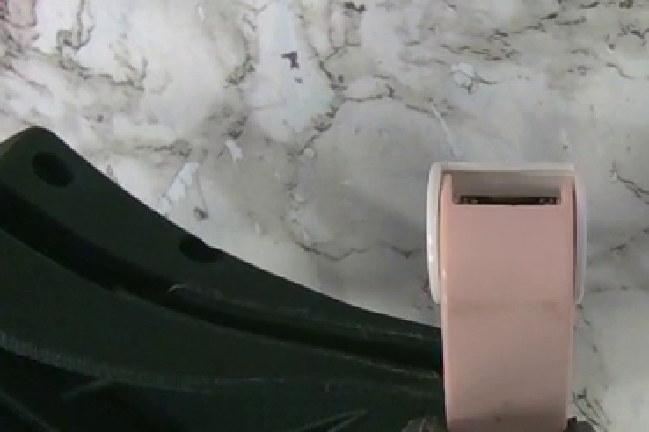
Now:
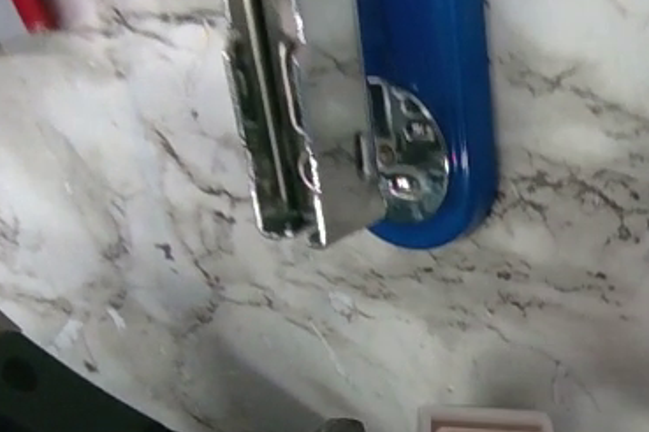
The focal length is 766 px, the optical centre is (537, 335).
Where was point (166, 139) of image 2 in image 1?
out of view
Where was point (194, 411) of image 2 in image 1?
[302, 239]
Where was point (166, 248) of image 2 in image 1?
[292, 56]
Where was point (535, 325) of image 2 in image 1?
out of view
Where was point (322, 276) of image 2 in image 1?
[447, 49]
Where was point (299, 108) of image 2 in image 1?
out of view
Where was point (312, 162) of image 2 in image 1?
out of view
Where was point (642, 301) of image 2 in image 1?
out of view
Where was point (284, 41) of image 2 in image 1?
out of view
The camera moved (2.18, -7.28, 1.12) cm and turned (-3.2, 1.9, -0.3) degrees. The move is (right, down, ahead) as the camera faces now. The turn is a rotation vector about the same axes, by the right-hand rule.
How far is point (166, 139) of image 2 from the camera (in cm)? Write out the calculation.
In image 1: out of view, so can't triangulate
Estimated depth: about 18.7 cm
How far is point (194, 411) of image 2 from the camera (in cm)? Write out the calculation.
In image 1: (302, 239)
Lens distortion: small
With the camera's turn undone = (302, 239) rotated by (3.2, -1.9, 0.3) degrees = (272, 193)
Parallax in y = 193 - 411 = -218 px
Pixels from centre = 193 - 335 = -142 px
Depth = (focal length * move down - pixels from centre * move ahead) / parallax = (766 * (-7.28) - (-142) * 1.12) / (-218) = (-5576.48 - (-159.04)) / (-218) = -5417.44 / (-218) = 24.9 cm
